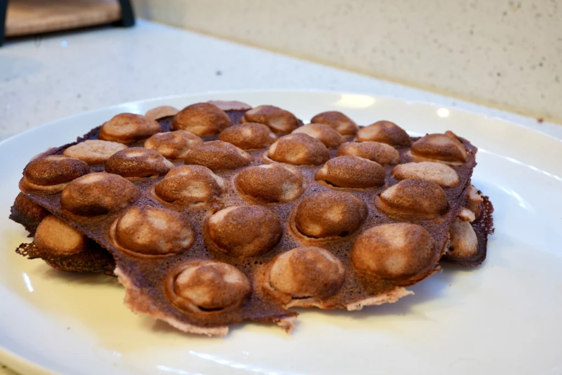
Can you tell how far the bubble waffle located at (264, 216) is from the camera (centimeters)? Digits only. 30.3
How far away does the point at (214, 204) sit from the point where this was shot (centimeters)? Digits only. 31.9
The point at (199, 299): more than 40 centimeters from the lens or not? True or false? false
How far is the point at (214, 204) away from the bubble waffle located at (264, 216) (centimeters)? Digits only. 2.6
